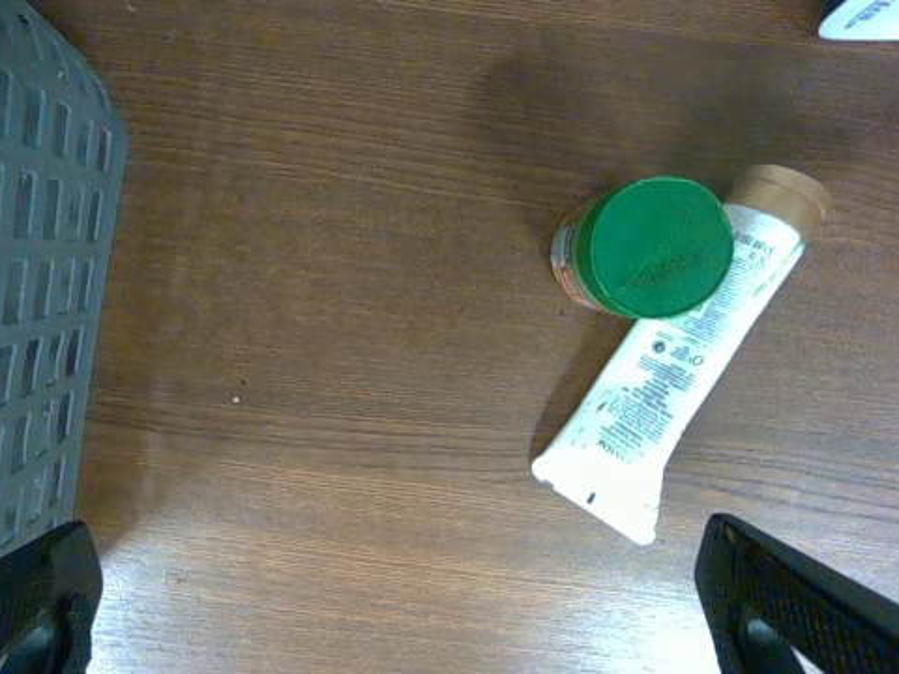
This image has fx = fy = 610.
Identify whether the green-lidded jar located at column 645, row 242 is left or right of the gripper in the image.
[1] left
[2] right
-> 2
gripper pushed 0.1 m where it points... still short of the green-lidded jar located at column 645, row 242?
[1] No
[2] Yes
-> 2
